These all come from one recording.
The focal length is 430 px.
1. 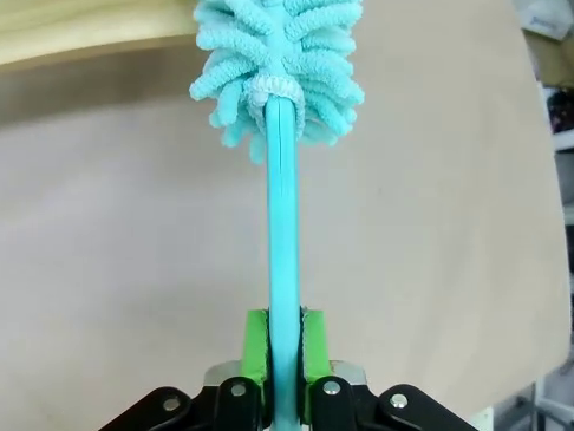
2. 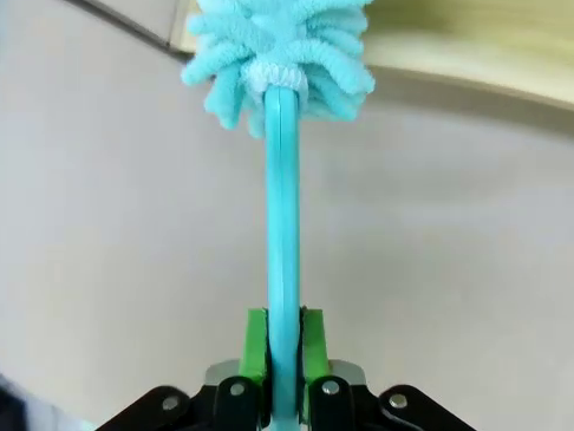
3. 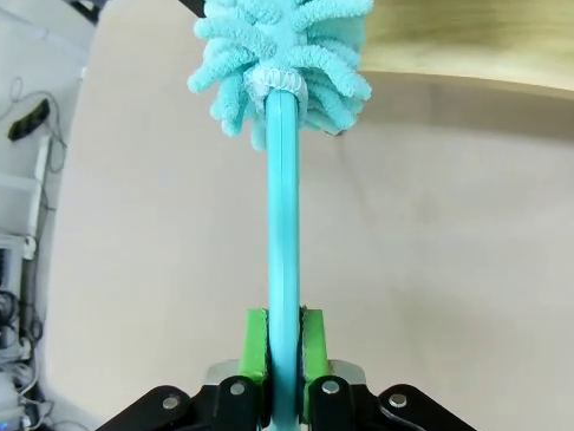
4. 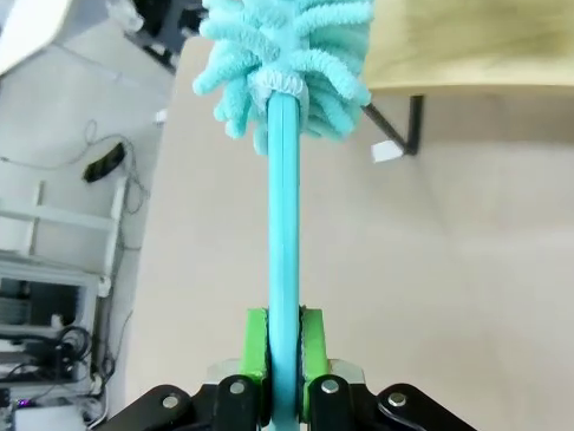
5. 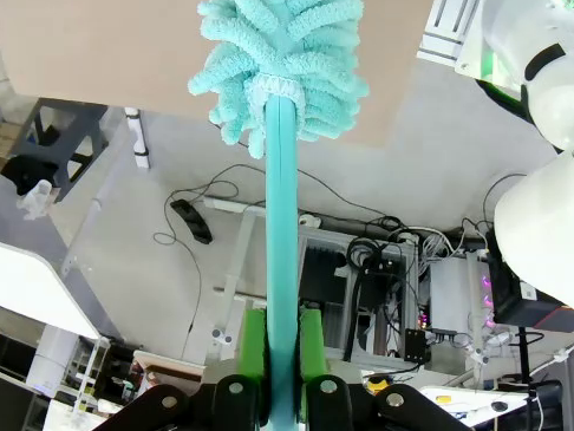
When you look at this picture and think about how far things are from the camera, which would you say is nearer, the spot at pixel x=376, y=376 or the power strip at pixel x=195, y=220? spot at pixel x=376, y=376
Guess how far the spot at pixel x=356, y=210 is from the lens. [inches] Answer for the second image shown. 14.2
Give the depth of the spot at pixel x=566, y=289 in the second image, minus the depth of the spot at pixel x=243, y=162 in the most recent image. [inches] -62.8
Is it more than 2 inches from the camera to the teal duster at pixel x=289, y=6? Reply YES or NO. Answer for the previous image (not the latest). YES
